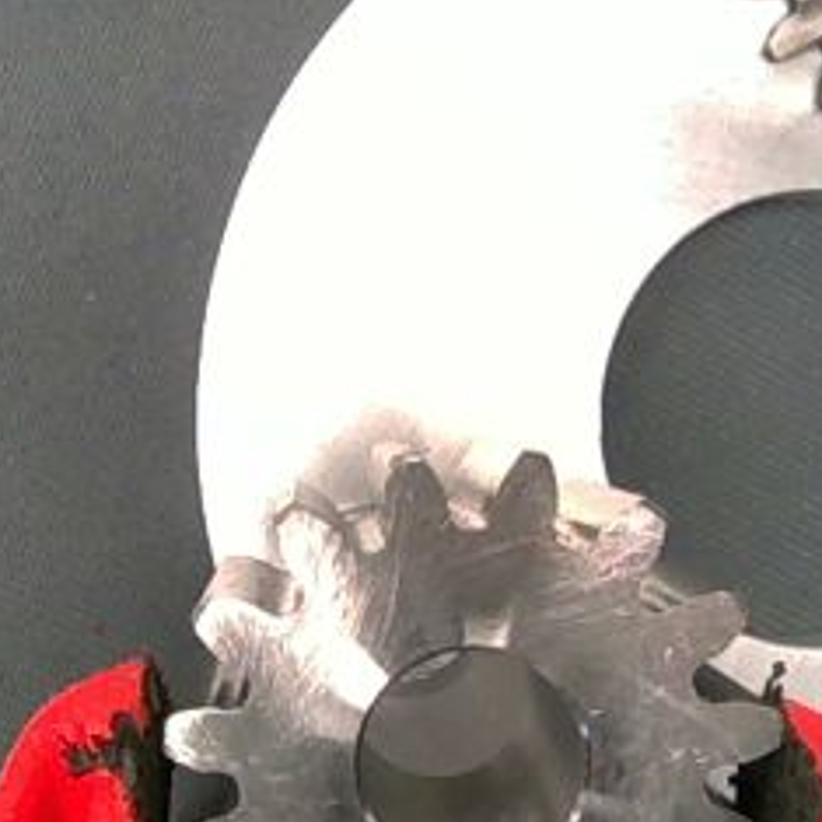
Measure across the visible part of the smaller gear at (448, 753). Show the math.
Actual span ~ 3.5 cm
Edge pixels: (208, 707), (730, 808)
Span in the image = sqrt((730 - 208)**2 + (808 - 707)**2) = 532 px
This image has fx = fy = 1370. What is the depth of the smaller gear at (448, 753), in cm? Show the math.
Distance from the camera = focal length * actual span / span in the image = 1370 * 3.5 / 532 = 9.0 cm
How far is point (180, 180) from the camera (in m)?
0.152
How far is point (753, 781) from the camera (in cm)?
9.3
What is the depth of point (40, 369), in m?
0.150
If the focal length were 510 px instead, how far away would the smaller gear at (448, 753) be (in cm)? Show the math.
Distance from the camera = focal length * actual span / span in the image = 510 * 3.5 / 532 = 3.4 cm
